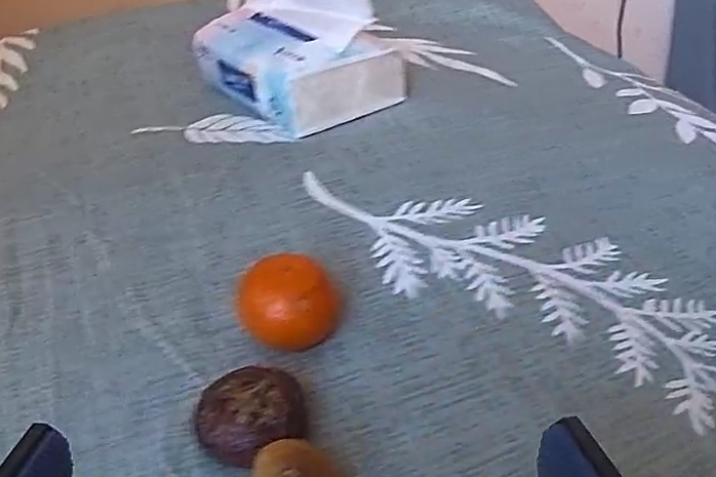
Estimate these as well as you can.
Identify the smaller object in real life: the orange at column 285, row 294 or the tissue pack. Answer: The orange
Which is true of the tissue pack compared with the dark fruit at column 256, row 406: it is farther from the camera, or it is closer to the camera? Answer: Farther
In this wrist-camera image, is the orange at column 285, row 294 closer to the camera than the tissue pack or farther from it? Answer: Closer
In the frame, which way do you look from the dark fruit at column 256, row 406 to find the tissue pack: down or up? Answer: Up
